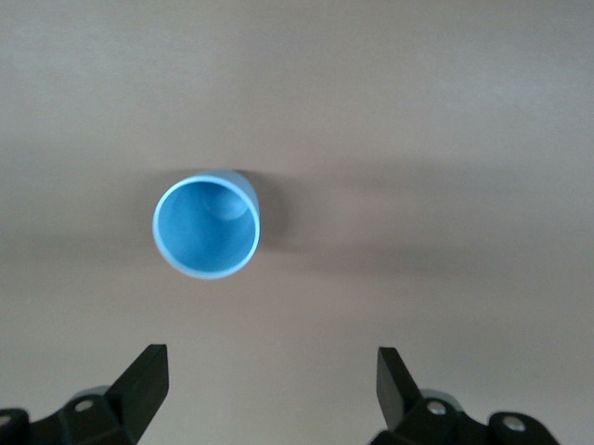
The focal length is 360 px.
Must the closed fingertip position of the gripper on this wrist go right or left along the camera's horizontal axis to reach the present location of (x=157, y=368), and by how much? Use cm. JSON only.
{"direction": "left", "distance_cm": 4.5}

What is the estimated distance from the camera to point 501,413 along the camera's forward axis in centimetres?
10.1

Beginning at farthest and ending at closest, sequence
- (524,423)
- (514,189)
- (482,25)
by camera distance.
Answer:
(514,189)
(482,25)
(524,423)

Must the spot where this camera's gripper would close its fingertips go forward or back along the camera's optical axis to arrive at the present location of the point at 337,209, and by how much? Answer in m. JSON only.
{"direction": "forward", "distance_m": 0.211}

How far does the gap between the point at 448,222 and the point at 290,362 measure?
0.243 m

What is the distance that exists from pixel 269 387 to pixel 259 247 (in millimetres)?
187

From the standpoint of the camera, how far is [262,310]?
407 millimetres

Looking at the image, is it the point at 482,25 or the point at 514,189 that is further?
the point at 514,189

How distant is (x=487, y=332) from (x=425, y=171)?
218 mm

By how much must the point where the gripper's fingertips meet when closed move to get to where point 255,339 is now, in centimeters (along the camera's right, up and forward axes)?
(-4.0, -7.6, 25.5)

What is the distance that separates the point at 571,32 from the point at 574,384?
1.372ft

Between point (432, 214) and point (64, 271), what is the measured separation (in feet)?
1.307

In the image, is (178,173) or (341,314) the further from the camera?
(341,314)

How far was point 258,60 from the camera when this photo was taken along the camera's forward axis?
12.87 inches

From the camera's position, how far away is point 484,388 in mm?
456

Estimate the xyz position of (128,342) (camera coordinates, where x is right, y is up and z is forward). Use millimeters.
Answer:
(-197, -137, 412)

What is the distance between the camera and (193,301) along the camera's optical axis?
0.400m

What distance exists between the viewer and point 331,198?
371 millimetres

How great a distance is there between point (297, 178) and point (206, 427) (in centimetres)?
34.1

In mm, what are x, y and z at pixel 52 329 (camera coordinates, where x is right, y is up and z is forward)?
(-279, -120, 402)

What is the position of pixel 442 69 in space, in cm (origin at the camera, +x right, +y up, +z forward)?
(13.5, 14.5, 33.6)

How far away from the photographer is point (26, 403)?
1.412ft

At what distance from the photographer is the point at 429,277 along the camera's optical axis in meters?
0.404

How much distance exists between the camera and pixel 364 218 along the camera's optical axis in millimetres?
379

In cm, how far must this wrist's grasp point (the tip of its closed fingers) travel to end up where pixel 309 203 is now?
22.4

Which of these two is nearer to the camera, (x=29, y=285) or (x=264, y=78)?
(x=264, y=78)

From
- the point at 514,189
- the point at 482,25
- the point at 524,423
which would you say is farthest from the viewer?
the point at 514,189
